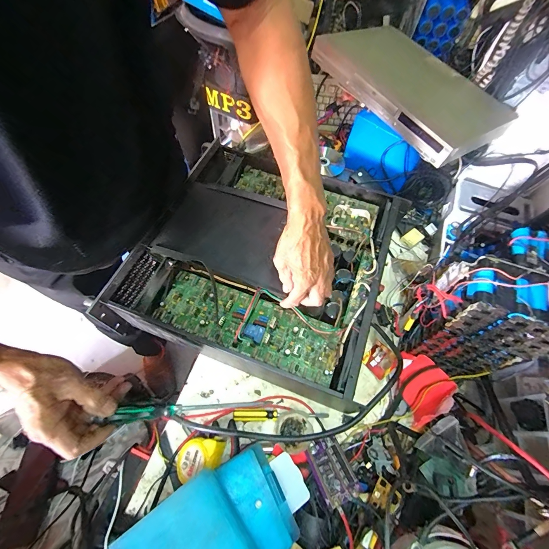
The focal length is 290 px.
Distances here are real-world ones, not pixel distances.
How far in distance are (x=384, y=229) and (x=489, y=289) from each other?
252 mm

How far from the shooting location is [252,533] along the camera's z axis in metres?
0.39

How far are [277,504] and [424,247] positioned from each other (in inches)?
24.40

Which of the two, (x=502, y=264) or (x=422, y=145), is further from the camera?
(x=422, y=145)

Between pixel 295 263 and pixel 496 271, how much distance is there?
9.95 inches

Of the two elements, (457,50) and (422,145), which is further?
(457,50)

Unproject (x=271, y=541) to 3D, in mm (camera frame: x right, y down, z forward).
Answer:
(-3, 358, 388)

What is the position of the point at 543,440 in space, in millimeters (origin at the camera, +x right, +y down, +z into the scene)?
(369, 228, 396)

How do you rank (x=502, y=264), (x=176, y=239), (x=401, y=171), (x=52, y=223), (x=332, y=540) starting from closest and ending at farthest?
1. (x=52, y=223)
2. (x=502, y=264)
3. (x=332, y=540)
4. (x=176, y=239)
5. (x=401, y=171)

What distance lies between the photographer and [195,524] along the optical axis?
368 millimetres

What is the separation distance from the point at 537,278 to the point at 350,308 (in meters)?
0.26

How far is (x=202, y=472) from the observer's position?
0.41 m

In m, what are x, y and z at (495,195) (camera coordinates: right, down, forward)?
(0.507, -0.182, 0.664)

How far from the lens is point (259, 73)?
337 mm

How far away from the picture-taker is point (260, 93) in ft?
1.16

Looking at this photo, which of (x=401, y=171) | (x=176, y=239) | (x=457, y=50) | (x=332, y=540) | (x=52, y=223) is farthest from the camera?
(x=457, y=50)

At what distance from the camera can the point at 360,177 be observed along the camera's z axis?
766 mm

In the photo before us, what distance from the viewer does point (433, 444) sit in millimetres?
456

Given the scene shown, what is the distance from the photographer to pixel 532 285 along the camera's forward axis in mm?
346

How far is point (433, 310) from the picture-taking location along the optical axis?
46.4 centimetres

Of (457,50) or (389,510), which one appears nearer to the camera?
(389,510)

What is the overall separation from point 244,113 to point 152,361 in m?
0.96

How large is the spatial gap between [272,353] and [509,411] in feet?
1.23
